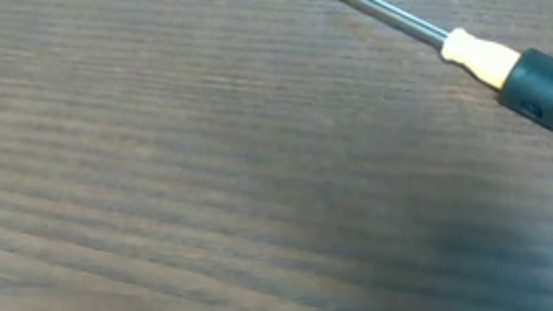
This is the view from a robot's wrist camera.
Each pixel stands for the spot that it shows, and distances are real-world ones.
Between the spot at x=481, y=259 and the spot at x=228, y=186, the distance is 8 centimetres.
Judging by eye, the spot at x=59, y=151 is 23 centimetres from the camera.
Between the spot at x=130, y=55 and the spot at x=228, y=186, the nearer to the camera turns out to be the spot at x=228, y=186.
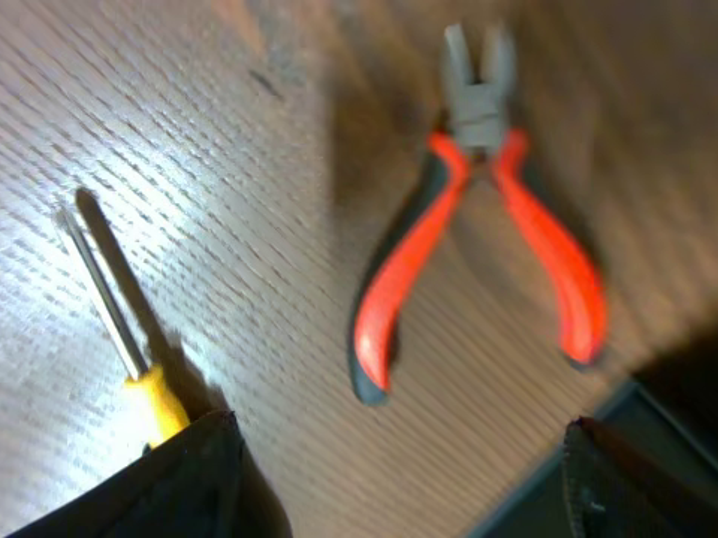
Between the spot at x=531, y=422 and the spot at x=156, y=505, the distance is 14 centimetres.
Judging by eye, the spot at x=207, y=284 is 14 centimetres from the camera.
Between the spot at x=156, y=505 and the spot at x=398, y=217, the nearer to the camera turns out to be the spot at x=156, y=505.
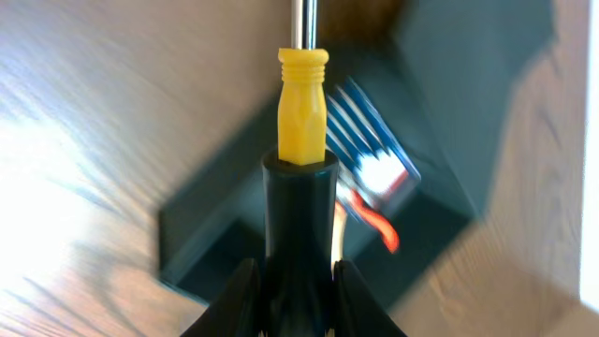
Between the spot at x=496, y=308 and the spot at x=117, y=25, the distance is 71 centimetres.
Judging by eye, the spot at x=496, y=308 is 57 centimetres from the camera.
Between the spot at x=510, y=196 and the spot at x=462, y=57, the nearer to the camera turns out to be the spot at x=462, y=57.
